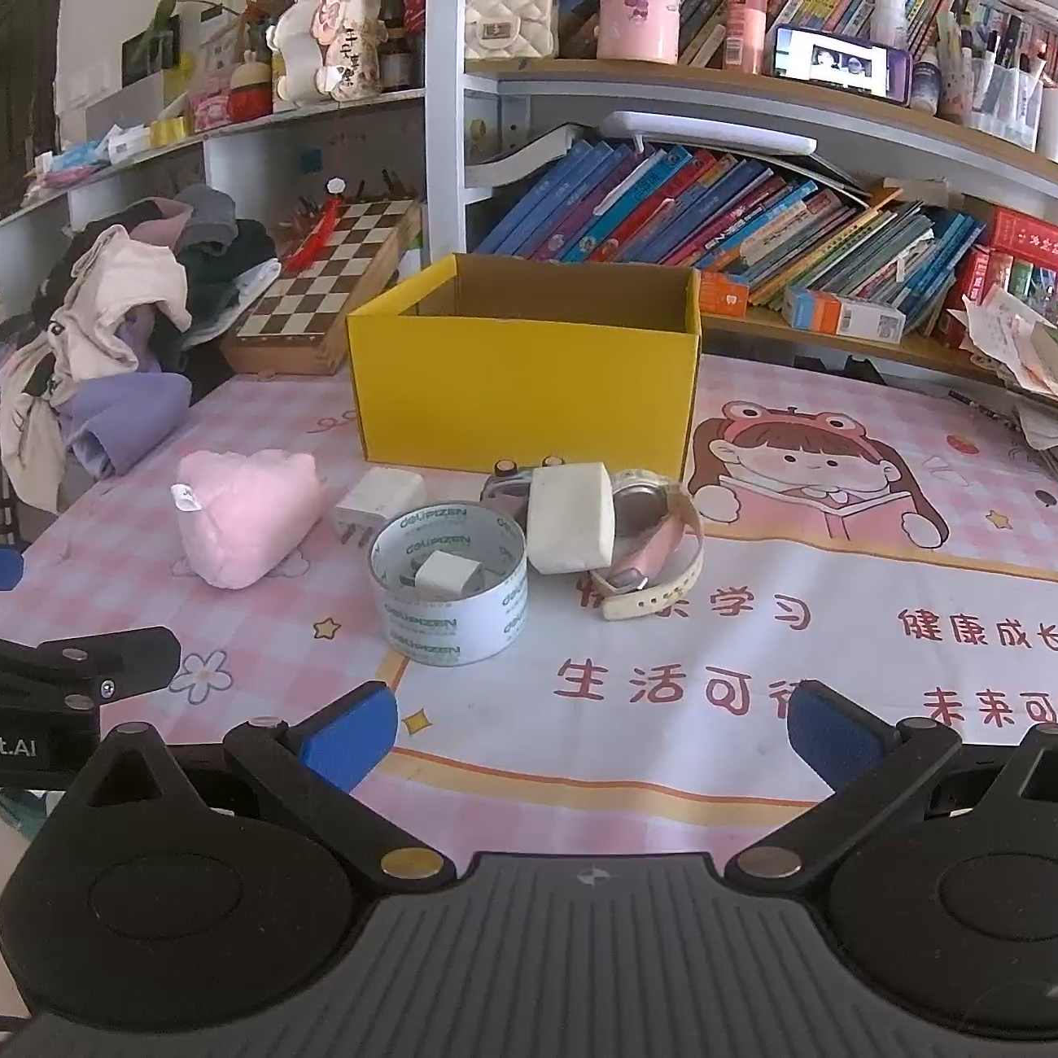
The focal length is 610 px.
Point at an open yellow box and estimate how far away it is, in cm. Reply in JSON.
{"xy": [521, 383], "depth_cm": 38.6}
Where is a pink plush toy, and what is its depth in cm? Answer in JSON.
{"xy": [244, 518], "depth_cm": 29.8}
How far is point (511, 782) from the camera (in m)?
0.246
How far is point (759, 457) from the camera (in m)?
0.474
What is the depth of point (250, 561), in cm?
30.8
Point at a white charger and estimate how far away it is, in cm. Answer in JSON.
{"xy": [380, 501], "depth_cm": 36.0}
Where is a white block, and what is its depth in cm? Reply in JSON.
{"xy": [571, 518], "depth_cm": 31.5}
